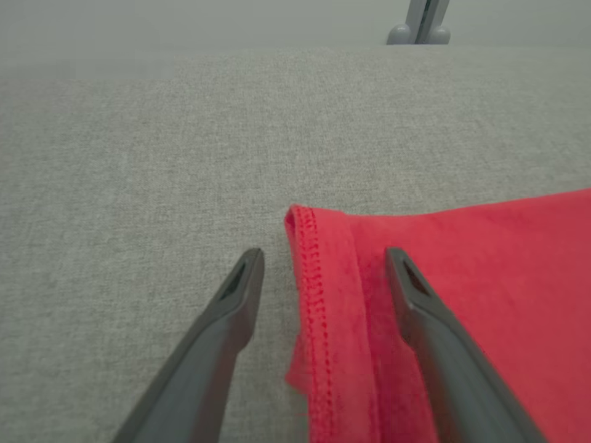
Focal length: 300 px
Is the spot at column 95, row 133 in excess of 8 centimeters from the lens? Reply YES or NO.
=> YES
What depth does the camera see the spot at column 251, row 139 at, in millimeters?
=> about 168 millimeters
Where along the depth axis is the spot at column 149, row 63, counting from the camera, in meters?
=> about 0.227 meters
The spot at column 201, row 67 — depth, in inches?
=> about 8.6 inches
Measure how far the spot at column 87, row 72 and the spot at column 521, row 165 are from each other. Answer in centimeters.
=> about 28.3 centimeters
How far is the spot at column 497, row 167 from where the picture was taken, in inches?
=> about 5.9 inches
